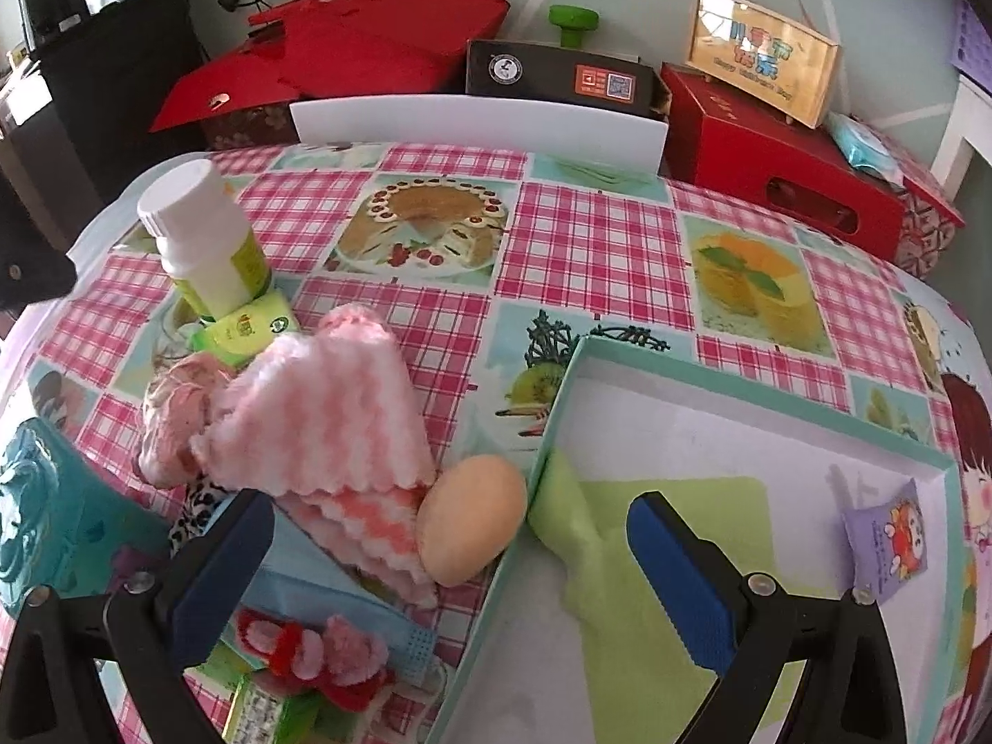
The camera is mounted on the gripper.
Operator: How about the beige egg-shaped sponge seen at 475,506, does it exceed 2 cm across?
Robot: Yes
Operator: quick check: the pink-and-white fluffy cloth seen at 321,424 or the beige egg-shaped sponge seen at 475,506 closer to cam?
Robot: beige egg-shaped sponge
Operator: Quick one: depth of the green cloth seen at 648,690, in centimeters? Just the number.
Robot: 11.2
